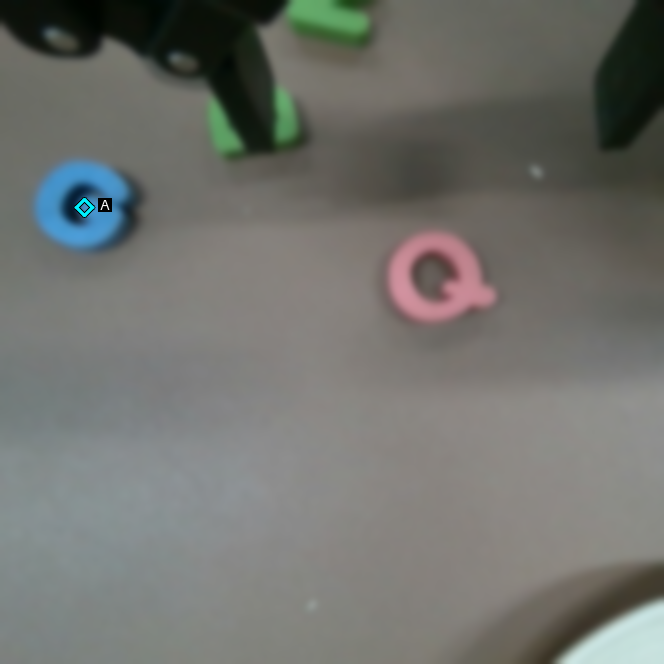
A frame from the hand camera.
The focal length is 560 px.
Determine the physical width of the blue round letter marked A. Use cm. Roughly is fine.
about 3 centimetres
